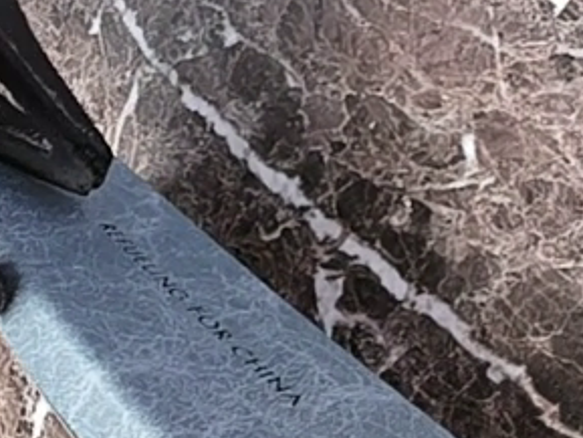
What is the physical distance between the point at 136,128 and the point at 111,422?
5.77 inches

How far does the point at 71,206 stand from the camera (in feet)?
0.521

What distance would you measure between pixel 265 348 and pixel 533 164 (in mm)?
83

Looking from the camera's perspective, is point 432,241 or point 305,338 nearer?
point 305,338

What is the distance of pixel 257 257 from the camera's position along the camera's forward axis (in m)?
0.204

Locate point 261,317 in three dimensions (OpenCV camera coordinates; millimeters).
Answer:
(-7, 21, 149)

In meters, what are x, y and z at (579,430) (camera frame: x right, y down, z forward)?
(0.068, 0.051, 0.150)

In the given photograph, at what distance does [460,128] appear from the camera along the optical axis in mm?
180

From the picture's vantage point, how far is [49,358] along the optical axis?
122 millimetres

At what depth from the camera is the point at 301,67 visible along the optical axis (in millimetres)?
210

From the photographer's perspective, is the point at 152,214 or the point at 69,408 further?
the point at 152,214

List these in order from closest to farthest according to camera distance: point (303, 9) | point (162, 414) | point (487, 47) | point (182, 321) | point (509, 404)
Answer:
point (162, 414)
point (182, 321)
point (509, 404)
point (487, 47)
point (303, 9)

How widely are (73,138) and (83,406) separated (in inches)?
2.40

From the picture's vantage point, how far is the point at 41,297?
127 millimetres

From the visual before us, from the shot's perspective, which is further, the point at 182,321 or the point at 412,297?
the point at 412,297

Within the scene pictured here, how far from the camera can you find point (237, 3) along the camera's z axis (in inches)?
9.02

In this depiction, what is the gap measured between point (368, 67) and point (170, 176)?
0.076m

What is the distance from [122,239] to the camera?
15.5 centimetres

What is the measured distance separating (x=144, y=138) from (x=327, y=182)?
7.6 cm

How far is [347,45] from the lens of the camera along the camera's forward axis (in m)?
0.203

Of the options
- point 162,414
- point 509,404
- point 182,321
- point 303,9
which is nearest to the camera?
point 162,414

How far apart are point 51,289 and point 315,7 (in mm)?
128

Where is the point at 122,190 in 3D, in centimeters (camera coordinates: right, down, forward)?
(-4.4, -0.7, 17.5)
